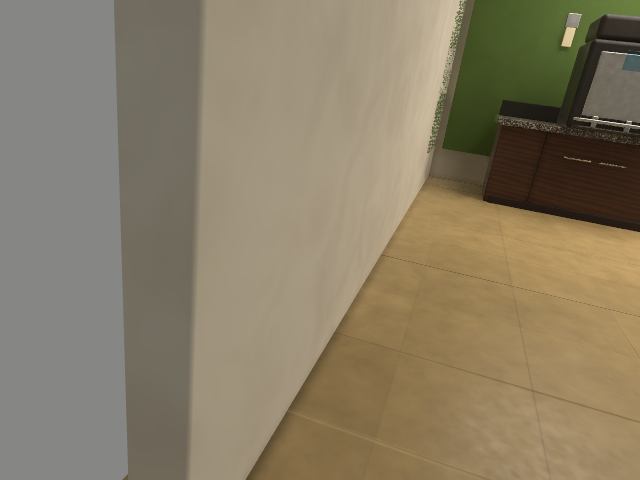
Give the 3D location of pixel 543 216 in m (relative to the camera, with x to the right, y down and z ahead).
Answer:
(2.369, -0.249, 4.669)

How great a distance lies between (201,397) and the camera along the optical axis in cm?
83.8

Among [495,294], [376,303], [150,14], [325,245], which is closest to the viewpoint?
[150,14]

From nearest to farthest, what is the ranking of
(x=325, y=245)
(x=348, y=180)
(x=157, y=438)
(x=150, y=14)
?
(x=150, y=14) < (x=157, y=438) < (x=325, y=245) < (x=348, y=180)

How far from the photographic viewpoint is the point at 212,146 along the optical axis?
67.4 centimetres

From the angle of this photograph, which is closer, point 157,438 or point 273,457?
point 157,438

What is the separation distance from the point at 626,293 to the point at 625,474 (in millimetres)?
1856

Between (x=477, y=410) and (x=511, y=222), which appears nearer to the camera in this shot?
(x=477, y=410)

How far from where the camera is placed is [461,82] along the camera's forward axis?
5.507 meters

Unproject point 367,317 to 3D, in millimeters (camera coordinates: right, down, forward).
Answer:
(235, 383, 2176)

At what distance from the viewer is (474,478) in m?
1.340

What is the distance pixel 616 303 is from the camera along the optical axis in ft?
8.987

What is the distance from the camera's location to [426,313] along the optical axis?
7.528ft

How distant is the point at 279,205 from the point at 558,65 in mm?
5399

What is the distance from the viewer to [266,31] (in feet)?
2.473

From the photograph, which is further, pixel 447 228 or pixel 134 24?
pixel 447 228

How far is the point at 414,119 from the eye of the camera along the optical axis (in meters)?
3.052

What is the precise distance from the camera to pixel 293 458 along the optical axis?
4.341 feet

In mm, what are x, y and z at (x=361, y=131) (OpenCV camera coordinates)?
(151, -395, 1603)

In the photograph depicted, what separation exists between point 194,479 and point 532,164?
4.760 metres

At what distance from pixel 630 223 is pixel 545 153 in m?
1.119

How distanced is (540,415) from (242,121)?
1.574 meters

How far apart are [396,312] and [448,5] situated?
102.53 inches
